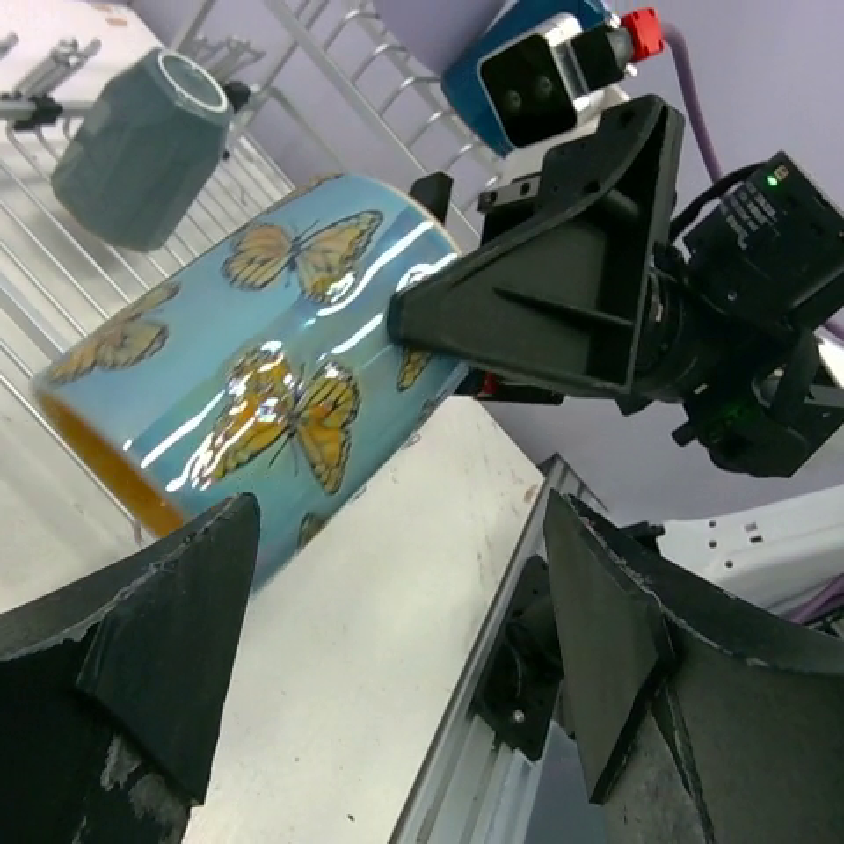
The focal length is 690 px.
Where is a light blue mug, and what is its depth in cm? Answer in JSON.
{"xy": [252, 377], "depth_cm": 16.7}
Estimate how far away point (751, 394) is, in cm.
31.9
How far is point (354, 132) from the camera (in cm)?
76.7
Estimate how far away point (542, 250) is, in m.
0.208
